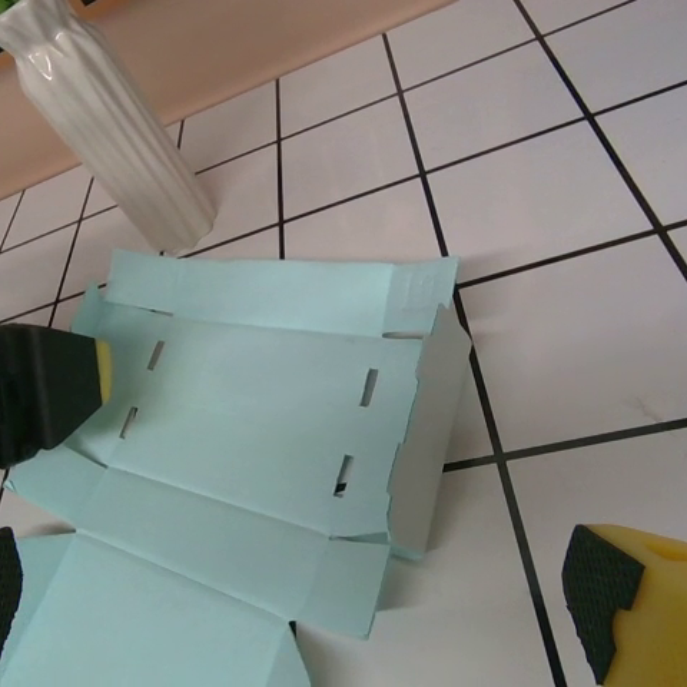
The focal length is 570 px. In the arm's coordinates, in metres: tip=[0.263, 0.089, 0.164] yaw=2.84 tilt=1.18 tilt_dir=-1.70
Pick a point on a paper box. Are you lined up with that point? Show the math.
Paper box: at (249, 417)
Where the gripper would land if lowered vertically: below the picture
Offset right in the picture ≈ -0.087 m
Offset up in the picture ≈ 0.137 m
Picture right, in the arm's axes = (cos(yaw), sin(yaw)) = (cos(2.84), sin(2.84)) = (-0.955, 0.297)
Picture up, in the arm's axes = (-sin(yaw), cos(yaw)) = (-0.297, -0.955)
Move = offset right × picture right + offset up × picture up = -0.087 × (-0.955, 0.297) + 0.137 × (-0.297, -0.955) = (0.042, -0.157) m
New position = tip + move = (0.263, 0.089) + (0.042, -0.157) = (0.305, -0.068) m
Length of the move = √(0.042² + (-0.157)²) = 0.163 m
Lined up (within 0.02 m)? 0.163 ≥ 0.02, so no
